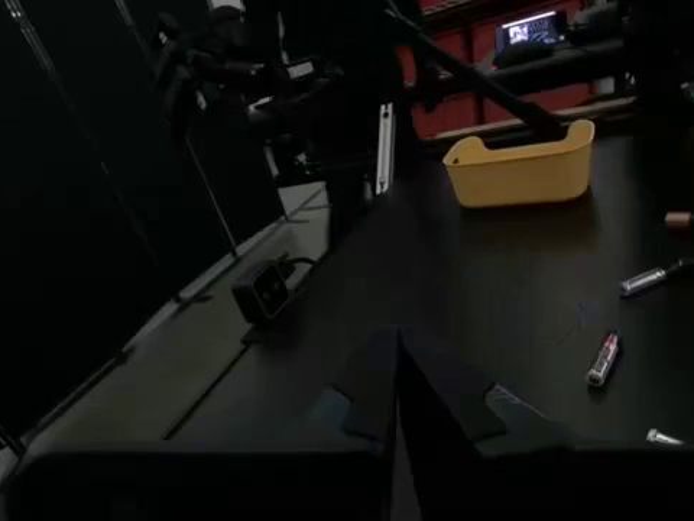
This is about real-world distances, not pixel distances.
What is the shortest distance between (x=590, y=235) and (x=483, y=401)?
1.345 feet

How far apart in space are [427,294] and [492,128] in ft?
1.417

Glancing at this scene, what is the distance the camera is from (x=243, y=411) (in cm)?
35.2

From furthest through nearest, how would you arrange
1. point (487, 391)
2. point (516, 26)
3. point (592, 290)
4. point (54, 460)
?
1. point (516, 26)
2. point (592, 290)
3. point (487, 391)
4. point (54, 460)

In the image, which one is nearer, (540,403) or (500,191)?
(540,403)

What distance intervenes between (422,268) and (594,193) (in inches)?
8.07

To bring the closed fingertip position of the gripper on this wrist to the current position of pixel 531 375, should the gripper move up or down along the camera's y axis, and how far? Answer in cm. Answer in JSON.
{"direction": "down", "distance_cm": 5.4}

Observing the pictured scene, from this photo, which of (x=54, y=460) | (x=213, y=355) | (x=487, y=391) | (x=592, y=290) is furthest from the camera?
(x=213, y=355)

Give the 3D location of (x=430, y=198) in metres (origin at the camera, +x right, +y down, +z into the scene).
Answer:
(0.111, -0.081, 0.623)

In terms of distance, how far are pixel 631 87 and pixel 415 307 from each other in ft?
1.727

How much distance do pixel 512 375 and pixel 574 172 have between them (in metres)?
0.276

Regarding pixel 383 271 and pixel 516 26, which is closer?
pixel 383 271

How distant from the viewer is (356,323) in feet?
1.349

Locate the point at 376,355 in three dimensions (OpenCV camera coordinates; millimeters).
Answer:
(5, 17, 86)

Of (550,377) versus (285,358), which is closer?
(550,377)

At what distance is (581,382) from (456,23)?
2.571 m

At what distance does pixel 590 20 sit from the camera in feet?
3.066

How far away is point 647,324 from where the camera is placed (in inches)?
11.99

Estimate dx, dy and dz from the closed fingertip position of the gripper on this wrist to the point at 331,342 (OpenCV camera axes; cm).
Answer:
(-2.3, 5.0, 28.9)

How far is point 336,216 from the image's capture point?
67.5 centimetres

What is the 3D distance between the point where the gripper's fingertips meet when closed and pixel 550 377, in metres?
0.223

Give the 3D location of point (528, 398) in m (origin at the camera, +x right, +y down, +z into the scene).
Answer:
(0.110, 0.084, 0.282)

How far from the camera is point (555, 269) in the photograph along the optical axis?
0.391m

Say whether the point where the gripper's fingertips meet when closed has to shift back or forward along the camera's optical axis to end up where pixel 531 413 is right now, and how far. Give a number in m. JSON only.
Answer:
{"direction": "back", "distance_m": 0.045}

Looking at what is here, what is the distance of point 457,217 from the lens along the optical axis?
54.2 centimetres

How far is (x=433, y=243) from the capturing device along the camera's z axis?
0.505m

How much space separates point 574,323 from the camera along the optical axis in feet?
1.073
